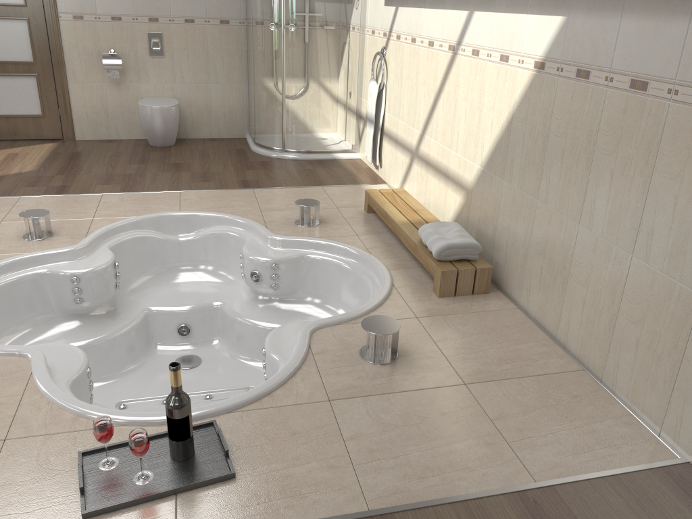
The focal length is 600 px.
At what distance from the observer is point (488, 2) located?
285 cm

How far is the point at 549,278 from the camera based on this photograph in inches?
98.4

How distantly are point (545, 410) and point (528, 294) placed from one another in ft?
2.40

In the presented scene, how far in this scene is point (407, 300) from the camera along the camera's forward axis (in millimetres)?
2747

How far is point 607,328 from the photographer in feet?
7.07

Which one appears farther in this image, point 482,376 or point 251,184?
point 251,184

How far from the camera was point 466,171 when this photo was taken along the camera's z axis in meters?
3.19

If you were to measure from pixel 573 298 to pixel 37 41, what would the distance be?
15.9ft

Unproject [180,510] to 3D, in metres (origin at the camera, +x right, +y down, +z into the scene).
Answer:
(-0.44, 0.66, 1.58)

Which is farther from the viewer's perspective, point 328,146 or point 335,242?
point 328,146

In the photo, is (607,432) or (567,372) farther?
(567,372)

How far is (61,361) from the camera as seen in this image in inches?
89.4

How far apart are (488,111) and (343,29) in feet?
7.47

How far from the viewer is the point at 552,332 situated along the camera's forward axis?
8.20ft

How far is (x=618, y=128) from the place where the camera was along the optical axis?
2037mm

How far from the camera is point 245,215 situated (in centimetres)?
373

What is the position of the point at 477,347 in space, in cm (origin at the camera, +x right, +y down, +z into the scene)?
(52, 35, 239)

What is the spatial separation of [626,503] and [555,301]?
0.95 metres

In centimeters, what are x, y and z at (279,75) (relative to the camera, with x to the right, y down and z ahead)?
(-54, -150, 488)

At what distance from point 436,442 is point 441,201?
6.33 ft

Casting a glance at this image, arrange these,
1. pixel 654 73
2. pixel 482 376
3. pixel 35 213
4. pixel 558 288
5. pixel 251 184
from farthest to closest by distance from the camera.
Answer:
pixel 251 184 → pixel 35 213 → pixel 558 288 → pixel 482 376 → pixel 654 73

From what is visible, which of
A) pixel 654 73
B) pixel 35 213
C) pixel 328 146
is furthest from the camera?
pixel 328 146

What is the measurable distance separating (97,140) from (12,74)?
840 mm
